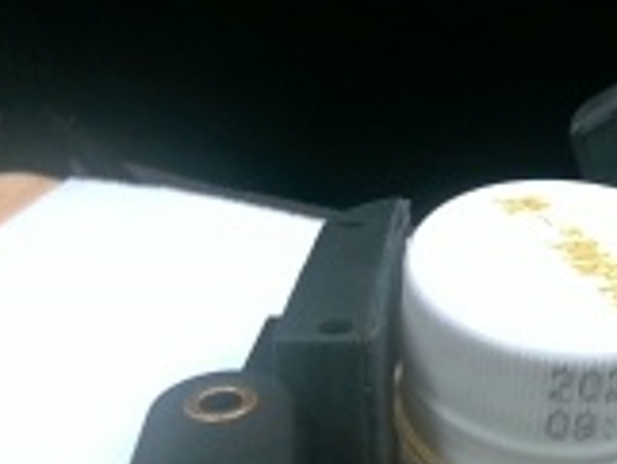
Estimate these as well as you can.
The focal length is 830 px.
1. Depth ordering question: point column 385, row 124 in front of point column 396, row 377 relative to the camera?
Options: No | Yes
No
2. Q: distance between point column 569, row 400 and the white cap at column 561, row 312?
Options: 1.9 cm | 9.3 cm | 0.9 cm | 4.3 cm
0.9 cm
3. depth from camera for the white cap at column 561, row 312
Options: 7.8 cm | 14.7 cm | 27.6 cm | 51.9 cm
7.8 cm
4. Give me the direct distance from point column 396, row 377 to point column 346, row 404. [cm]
1.4 cm.
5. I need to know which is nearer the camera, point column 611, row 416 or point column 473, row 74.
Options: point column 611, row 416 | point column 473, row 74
point column 611, row 416
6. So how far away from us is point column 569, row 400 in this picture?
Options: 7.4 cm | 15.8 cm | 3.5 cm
7.4 cm
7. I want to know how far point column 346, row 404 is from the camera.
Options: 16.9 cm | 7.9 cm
7.9 cm
